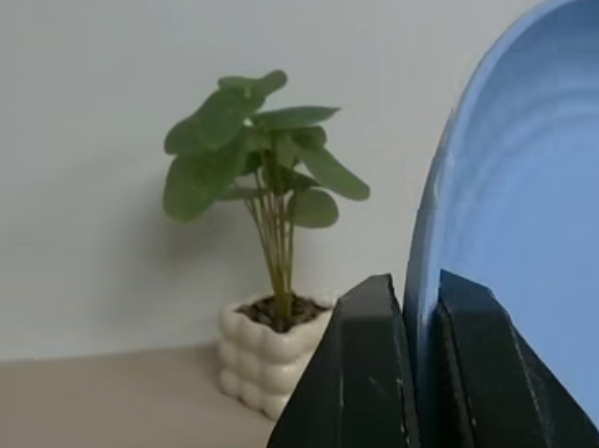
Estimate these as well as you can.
The small potted plant at column 257, row 172 is at a depth of 522 mm.
As the crow flies, the small potted plant at column 257, row 172 to the spot at column 503, row 262 is 405 mm.
From the camera, the spot at column 531, row 139 is more distant than the spot at column 501, row 386 by 74 mm.
Along the camera's viewing axis, the spot at column 459, row 295 is 81 mm out.
The spot at column 591, row 66 appears at a camera distance of 153 mm.
The spot at column 575, row 301 appears at a camera distance of 134 mm.
